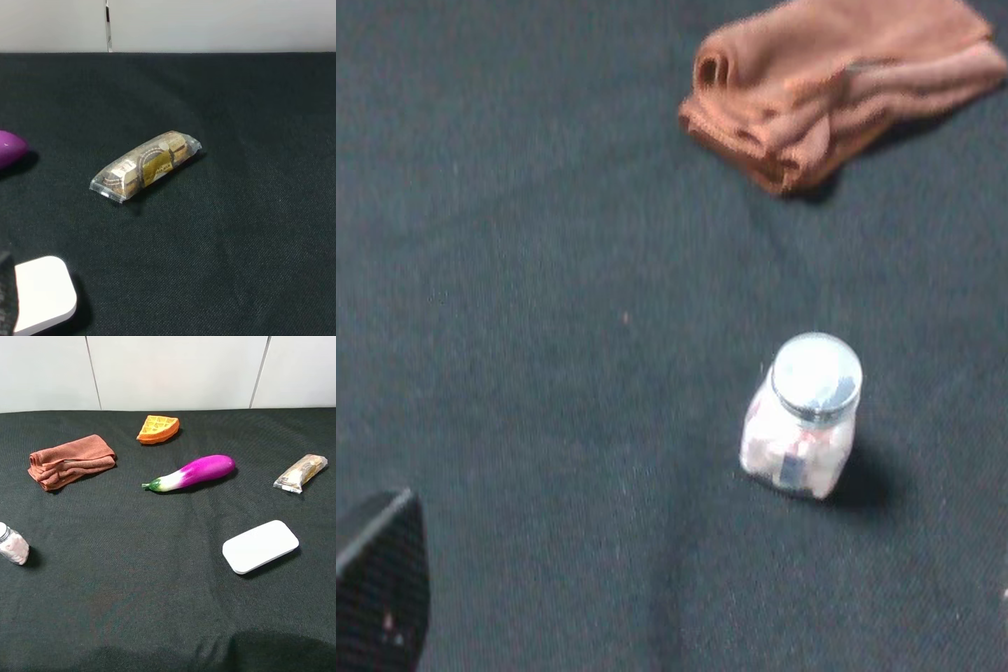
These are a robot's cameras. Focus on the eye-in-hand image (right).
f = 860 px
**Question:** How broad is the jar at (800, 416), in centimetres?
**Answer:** 3.9cm, roughly.

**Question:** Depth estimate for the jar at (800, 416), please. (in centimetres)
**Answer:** Its depth is about 30.1cm.

